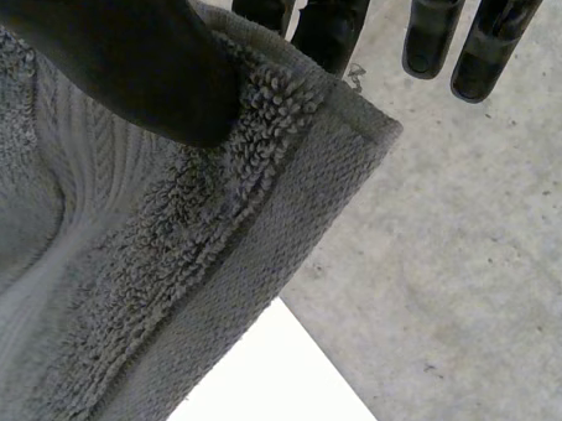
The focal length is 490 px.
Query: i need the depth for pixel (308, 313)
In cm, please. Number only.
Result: 72.8
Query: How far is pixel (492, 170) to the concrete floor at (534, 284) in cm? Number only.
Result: 15.2
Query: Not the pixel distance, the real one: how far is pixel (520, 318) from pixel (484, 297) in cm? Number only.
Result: 4.8
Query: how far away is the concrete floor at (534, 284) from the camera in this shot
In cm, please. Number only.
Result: 60.5
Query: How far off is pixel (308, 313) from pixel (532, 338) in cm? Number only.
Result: 29.9
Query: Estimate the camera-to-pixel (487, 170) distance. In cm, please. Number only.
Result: 63.0
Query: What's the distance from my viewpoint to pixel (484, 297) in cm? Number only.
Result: 62.8
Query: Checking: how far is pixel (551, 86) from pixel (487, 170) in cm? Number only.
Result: 12.7
